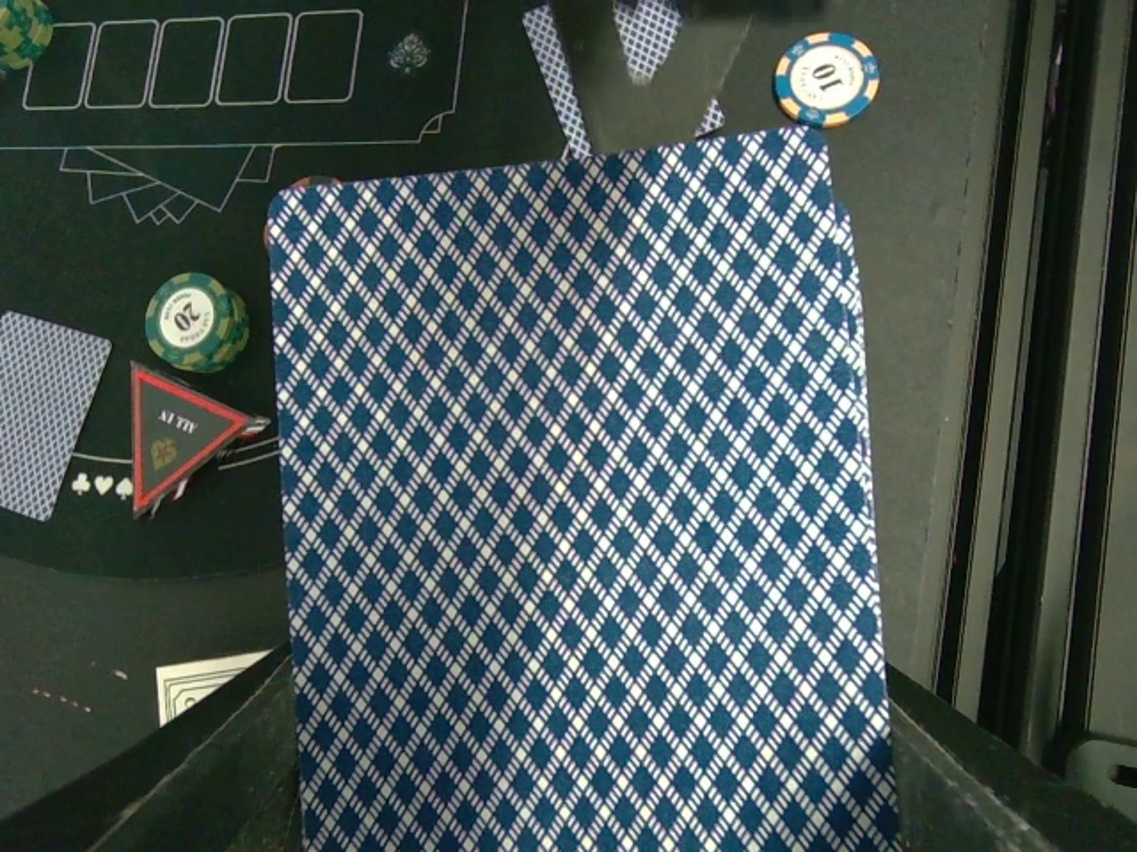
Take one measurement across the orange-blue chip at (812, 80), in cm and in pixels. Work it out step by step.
Real span ≈ 4.2 cm
Opposite edges: (771, 80), (880, 80)
Span in the image = 880 - 771 = 109 px
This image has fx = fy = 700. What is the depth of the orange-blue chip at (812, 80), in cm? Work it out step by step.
Distance = focal length × real span / span in the image = 700 × 4.2 / 109 = 27.0 cm
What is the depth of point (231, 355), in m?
0.30
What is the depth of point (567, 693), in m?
0.07
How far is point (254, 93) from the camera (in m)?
0.32
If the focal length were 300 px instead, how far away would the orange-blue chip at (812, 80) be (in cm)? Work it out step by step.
Distance = focal length × real span / span in the image = 300 × 4.2 / 109 = 11.6 cm
